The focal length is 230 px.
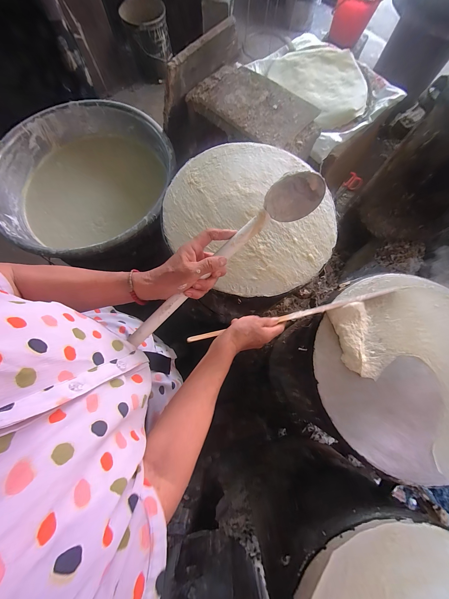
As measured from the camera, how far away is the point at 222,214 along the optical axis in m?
0.492

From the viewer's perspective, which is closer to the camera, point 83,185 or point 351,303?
point 351,303

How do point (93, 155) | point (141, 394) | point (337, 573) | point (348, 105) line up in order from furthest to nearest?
point (93, 155), point (348, 105), point (337, 573), point (141, 394)

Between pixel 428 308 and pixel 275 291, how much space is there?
12.31 inches

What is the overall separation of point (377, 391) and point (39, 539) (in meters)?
0.482

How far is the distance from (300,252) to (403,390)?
0.322m

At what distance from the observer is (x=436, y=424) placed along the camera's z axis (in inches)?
15.95

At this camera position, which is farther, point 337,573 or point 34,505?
point 337,573

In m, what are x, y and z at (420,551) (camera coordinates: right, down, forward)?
(0.314, 0.403, 0.362)

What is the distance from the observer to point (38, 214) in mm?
785

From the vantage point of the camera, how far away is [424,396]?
0.413m

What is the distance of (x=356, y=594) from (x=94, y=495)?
1.489 feet

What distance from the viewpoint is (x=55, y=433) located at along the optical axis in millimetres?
183

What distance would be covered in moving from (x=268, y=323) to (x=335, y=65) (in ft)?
3.425

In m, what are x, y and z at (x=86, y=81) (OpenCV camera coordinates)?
(-0.853, -1.350, 1.402)

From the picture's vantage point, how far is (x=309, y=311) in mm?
445

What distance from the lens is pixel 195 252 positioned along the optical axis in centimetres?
33.4

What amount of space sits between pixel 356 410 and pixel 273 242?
35.9 cm

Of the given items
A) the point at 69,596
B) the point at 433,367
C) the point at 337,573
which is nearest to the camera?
the point at 69,596

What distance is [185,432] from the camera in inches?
11.31

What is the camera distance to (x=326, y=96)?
2.655ft

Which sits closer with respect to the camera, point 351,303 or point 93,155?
point 351,303

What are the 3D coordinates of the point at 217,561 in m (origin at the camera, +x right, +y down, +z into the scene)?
(-0.021, 0.757, 0.654)
